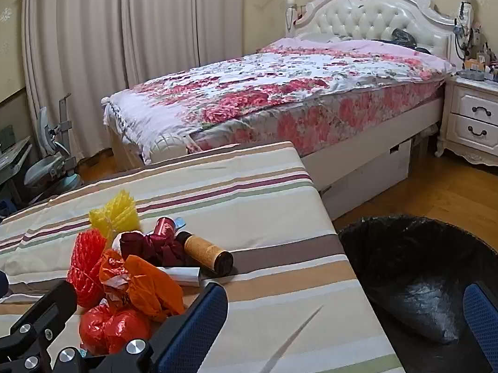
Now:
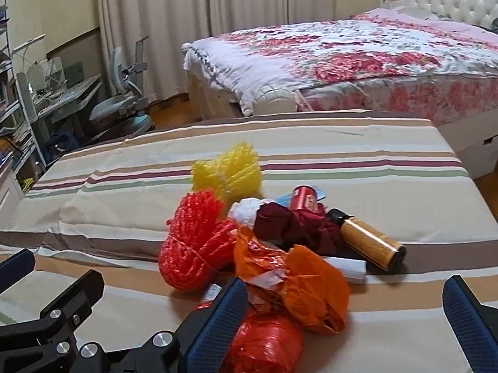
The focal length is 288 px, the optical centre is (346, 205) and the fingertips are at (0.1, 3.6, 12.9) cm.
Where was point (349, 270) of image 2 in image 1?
[184, 275]
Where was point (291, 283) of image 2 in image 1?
[131, 282]
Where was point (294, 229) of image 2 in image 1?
[146, 249]
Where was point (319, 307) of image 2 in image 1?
[151, 299]
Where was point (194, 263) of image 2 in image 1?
[86, 283]
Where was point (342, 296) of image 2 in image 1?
[173, 294]
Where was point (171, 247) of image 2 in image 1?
[71, 273]
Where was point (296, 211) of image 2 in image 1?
[147, 236]
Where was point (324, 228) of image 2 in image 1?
[167, 246]
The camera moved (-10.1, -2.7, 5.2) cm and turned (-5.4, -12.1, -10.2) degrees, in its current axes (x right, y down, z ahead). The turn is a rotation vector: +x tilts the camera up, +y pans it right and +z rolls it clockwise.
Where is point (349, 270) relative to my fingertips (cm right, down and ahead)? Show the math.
In image 1: (184, 275)
Lens distortion: too large to triangulate
Depth by eye: about 19.8 cm
Right of the camera = (x - centre x) * depth / focal length = (349 - 346) * 19.8 / 288 = 0.2 cm
Down from the camera = (y - centre y) * depth / focal length = (270 - 205) * 19.8 / 288 = 4.5 cm
From the fingertips = (right, down, depth) - fingertips = (0.2, 4.5, 19.8) - (0.1, 3.6, 12.9) = (0.1, 0.9, 6.9) cm
Would the fingertips close on that exact spot? no
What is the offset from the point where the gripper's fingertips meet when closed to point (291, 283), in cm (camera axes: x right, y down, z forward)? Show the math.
In image 1: (131, 282)
Lens distortion: too large to triangulate
Depth by eye: about 15.0 cm
Right of the camera = (x - centre x) * depth / focal length = (291 - 346) * 15.0 / 288 = -2.9 cm
Down from the camera = (y - centre y) * depth / focal length = (283 - 205) * 15.0 / 288 = 4.1 cm
From the fingertips = (right, down, depth) - fingertips = (-2.9, 4.1, 15.0) - (0.1, 3.6, 12.9) = (-3.0, 0.5, 2.1) cm
Would the fingertips close on that exact spot? no
